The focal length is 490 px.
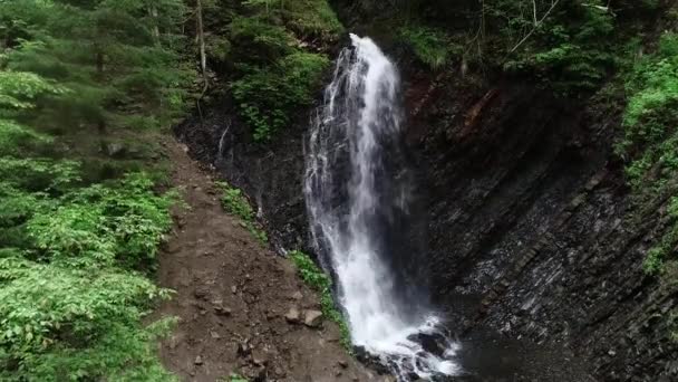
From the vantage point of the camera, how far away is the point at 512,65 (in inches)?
559

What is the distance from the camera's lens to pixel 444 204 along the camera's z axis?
14.2 m

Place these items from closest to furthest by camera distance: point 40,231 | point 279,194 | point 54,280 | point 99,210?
point 54,280 < point 40,231 < point 99,210 < point 279,194

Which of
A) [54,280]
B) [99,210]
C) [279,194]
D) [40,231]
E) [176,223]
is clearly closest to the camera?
[54,280]

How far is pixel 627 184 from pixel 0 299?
1208cm

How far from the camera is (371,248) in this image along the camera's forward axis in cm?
1361

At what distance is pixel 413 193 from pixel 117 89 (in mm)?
8775

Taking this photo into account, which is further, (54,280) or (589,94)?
(589,94)

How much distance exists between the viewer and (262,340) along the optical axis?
859cm

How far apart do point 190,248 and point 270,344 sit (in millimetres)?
2307

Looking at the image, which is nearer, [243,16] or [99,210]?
[99,210]

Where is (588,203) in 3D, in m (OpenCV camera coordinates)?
(6.17, 0.32, 12.24)

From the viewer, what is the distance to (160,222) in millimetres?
8445

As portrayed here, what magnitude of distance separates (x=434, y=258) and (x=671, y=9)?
961 centimetres

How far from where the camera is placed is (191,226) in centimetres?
967

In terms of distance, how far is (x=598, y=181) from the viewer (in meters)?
12.4

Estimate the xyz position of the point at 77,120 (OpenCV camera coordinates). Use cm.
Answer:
(-424, -115, 801)

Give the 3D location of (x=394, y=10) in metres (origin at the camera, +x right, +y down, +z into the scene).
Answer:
(1.92, -6.25, 17.16)

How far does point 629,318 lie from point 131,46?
10.1m

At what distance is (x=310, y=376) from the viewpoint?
8516 millimetres

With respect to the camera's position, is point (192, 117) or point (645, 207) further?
point (192, 117)

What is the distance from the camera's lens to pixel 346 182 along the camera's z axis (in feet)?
45.6

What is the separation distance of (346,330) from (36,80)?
6871 millimetres
